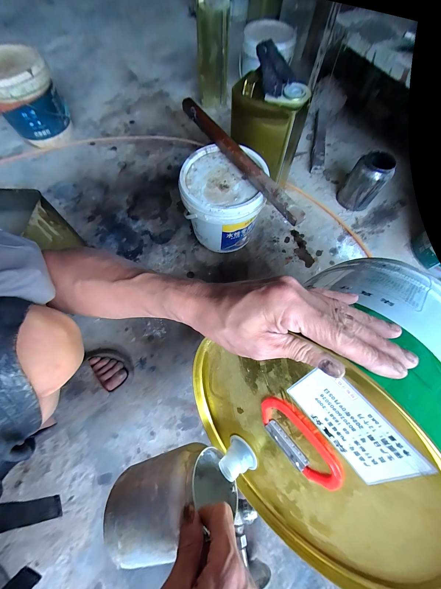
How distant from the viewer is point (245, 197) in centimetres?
49.1

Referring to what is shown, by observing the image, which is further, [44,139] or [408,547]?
[44,139]

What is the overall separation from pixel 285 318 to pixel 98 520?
0.584m

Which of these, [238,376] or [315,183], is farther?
[315,183]

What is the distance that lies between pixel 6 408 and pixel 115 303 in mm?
113

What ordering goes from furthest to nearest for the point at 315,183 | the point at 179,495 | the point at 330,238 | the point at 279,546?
1. the point at 315,183
2. the point at 330,238
3. the point at 279,546
4. the point at 179,495

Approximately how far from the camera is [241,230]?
55.3cm

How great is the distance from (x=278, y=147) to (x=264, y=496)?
673 mm

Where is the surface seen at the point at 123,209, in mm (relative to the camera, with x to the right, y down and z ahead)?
(-302, -267, 699)

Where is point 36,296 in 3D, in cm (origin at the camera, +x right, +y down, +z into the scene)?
(-17.3, 0.2, 21.0)

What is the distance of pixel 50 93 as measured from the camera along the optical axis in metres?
0.695

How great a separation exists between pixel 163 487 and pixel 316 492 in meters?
0.161

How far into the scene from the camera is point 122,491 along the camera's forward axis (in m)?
0.282

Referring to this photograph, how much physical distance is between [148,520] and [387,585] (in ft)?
0.736

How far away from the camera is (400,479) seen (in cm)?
16.3

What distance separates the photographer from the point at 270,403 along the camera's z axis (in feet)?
0.760

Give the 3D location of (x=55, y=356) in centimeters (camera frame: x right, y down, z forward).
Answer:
(-14.4, 5.4, 19.6)

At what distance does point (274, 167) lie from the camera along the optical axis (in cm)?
57.9

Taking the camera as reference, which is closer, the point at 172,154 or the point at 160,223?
the point at 160,223

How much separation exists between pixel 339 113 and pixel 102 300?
1071 millimetres

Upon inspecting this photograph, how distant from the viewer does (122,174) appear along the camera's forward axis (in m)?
0.762

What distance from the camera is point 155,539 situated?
0.232 m

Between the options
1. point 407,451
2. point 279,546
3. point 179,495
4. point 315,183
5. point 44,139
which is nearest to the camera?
point 407,451
